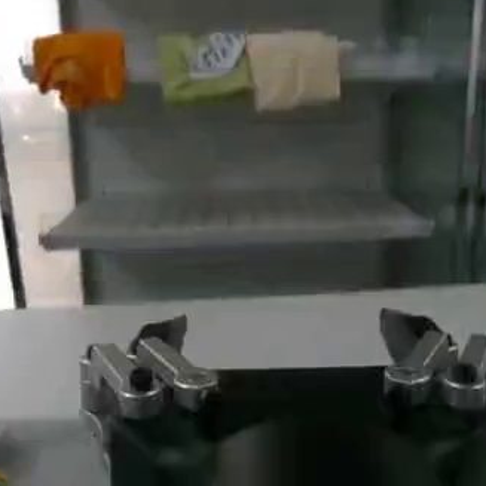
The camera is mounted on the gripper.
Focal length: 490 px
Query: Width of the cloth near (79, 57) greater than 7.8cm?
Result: yes
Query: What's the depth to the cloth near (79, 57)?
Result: Depth: 100.5cm.
